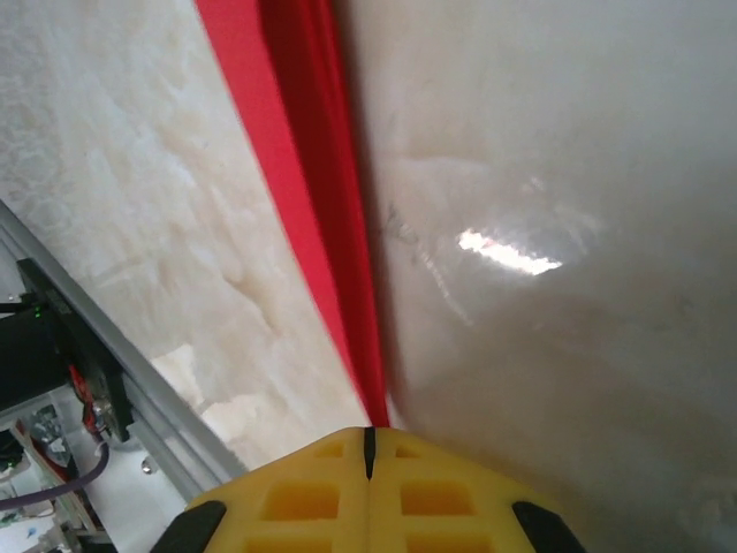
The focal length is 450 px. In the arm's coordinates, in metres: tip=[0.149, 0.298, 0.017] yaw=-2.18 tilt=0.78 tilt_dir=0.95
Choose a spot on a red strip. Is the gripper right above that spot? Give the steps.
Red strip: pixel (274, 46)
Going straight down, the gripper lands at: (401, 429)
Offset right in the image ≈ -0.025 m
Offset up in the image ≈ 0.075 m
Image right, in the arm's axes = (cos(yaw), sin(yaw)) = (cos(-2.18), sin(-2.18)) = (-0.572, -0.820)
Image up, in the arm's axes = (-sin(yaw), cos(yaw)) = (0.820, -0.572)
Move = offset right * image right + offset up * image up = -0.025 * (-0.572, -0.820) + 0.075 * (0.820, -0.572) = (0.076, -0.022) m
Target = tip + move = (0.149, 0.298) + (0.076, -0.022) = (0.225, 0.276) m
Length of the move = sqrt(0.076^2 + (-0.022)^2) = 0.079 m
Lined up (within 0.02 m)? 0.079 >= 0.02, so no
